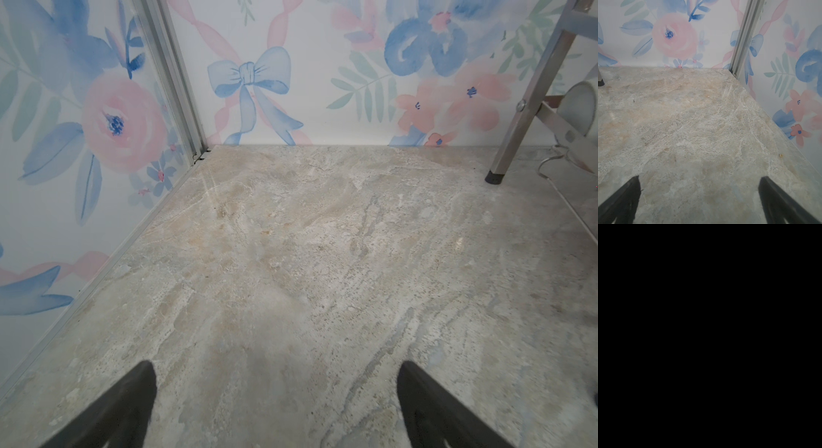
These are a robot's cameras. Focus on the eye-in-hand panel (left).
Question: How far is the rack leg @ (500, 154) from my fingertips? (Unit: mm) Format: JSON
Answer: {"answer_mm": 340}

